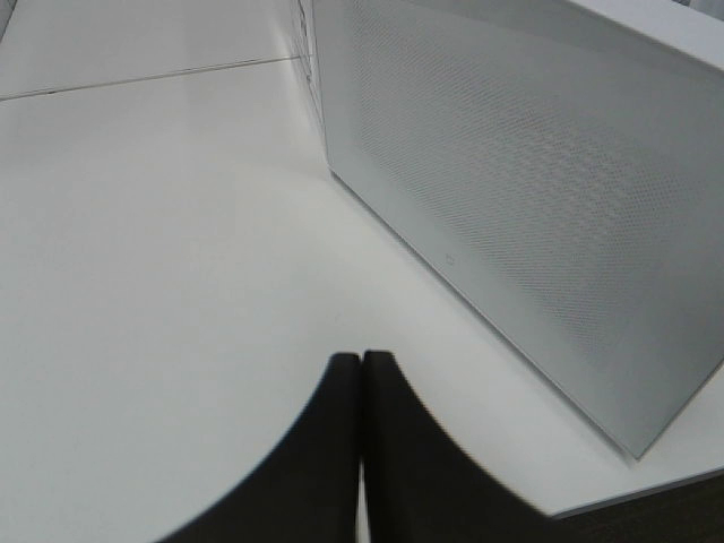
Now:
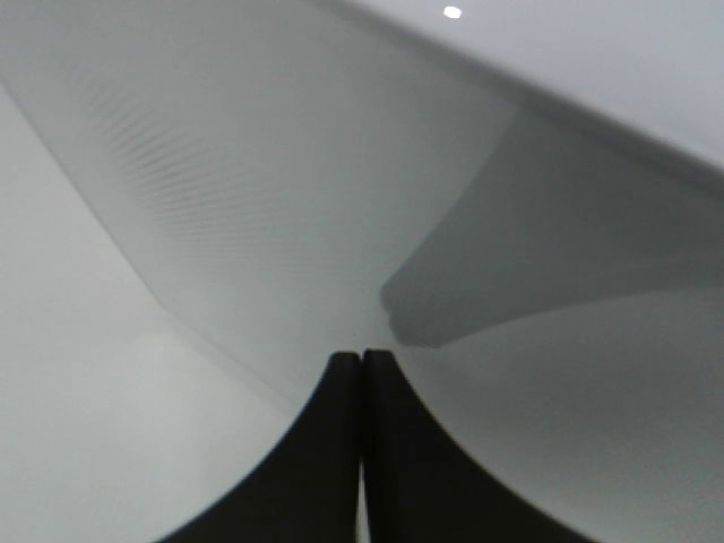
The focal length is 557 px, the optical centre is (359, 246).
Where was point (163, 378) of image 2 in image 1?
[326, 188]
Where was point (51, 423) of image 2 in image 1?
[266, 200]
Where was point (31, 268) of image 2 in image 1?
[255, 138]
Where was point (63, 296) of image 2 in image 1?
[273, 151]
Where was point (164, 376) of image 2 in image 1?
[327, 187]
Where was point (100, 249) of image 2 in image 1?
[293, 133]
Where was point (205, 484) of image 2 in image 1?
[347, 230]
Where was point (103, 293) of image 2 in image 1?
[294, 151]
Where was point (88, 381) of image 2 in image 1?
[286, 185]
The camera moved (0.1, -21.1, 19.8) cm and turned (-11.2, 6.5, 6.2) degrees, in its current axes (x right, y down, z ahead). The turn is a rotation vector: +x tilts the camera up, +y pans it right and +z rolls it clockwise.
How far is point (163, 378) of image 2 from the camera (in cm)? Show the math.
Same point in image 1: (326, 188)
Lens distortion: small
Corrected for the turn = (326, 188) rotated by (11.2, -6.5, -6.2) degrees = (247, 80)
Shift in y = 80 - 378 = -298 px
Pixels from centre = 80 - 246 = -166 px
Depth = (focal length * move down - pixels from centre * move ahead) / shift = (557 * (-21.1) - (-166) * 19.8) / (-298) = (-11752.7 - (-3286.8)) / (-298) = -8465.9 / (-298) = 28.4 cm
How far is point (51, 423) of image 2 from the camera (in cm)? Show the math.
Same point in image 1: (266, 200)
Lens distortion: small
Corrected for the turn = (266, 200) rotated by (11.2, -6.5, -6.2) degrees = (184, 99)
Shift in y = 99 - 423 = -324 px
Pixels from centre = 99 - 246 = -147 px
Depth = (focal length * move down - pixels from centre * move ahead) / shift = (557 * (-21.1) - (-147) * 19.8) / (-324) = (-11752.7 - (-2910.6)) / (-324) = -8842.1 / (-324) = 27.3 cm
